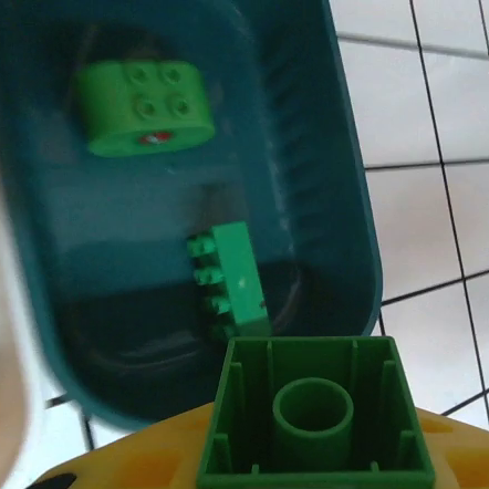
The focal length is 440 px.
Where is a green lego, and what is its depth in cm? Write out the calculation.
Pixel: (315, 447)
Edges: (208, 434), (422, 434)
Span in pixels = 422 − 208 = 214 px
Actual span ≈ 3.4 cm
Depth = focal length × actual span ÷ span in pixels = 440 × 3.4 ÷ 214 = 7.0 cm
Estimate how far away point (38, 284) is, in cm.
15.0
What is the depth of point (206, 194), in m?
0.254
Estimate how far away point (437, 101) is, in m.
0.374
